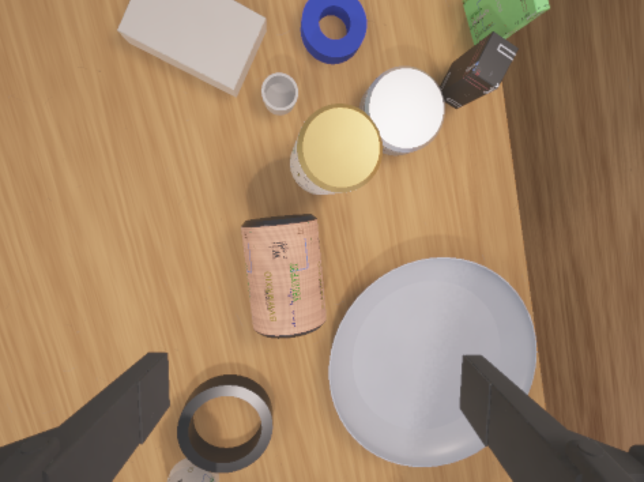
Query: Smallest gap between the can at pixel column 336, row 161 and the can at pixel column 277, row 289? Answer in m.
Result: 0.021
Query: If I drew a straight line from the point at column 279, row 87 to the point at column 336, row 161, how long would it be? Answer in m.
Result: 0.149
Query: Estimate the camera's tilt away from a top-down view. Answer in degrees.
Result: 10
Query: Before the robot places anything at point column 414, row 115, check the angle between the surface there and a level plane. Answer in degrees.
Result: 0
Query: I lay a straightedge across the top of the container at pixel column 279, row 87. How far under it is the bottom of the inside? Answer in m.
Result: 0.020
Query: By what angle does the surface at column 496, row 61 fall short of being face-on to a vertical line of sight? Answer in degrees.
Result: 0
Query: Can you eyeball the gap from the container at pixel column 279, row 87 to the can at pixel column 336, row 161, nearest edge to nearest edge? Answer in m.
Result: 0.028
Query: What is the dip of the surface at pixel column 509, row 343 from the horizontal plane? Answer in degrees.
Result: 26
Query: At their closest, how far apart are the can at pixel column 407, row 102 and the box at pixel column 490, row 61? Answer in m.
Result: 0.008
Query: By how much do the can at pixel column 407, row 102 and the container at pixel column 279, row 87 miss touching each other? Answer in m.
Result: 0.067
